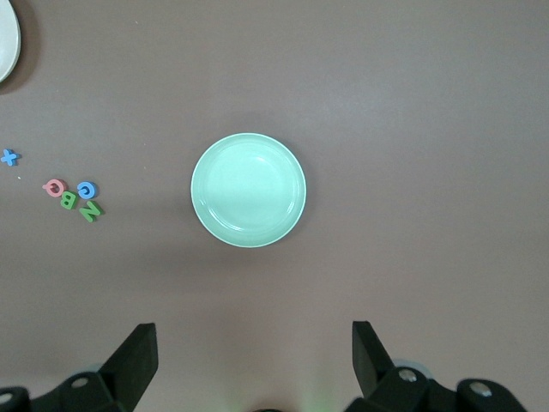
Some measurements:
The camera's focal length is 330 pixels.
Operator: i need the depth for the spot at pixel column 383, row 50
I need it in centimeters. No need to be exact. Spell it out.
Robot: fifty-five centimetres
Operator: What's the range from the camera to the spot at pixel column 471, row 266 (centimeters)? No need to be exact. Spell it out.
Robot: sixty centimetres
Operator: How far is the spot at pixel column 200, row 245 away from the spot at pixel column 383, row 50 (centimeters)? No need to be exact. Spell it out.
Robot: forty-six centimetres
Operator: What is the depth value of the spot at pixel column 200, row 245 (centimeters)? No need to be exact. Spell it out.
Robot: sixty-two centimetres
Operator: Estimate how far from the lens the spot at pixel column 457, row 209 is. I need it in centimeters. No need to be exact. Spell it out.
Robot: fifty-nine centimetres
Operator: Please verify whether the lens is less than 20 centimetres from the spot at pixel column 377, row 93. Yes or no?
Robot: no
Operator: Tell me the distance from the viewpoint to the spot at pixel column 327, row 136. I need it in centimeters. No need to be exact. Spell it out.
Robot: fifty-seven centimetres
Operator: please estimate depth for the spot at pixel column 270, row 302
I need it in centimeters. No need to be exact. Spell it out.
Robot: sixty-three centimetres
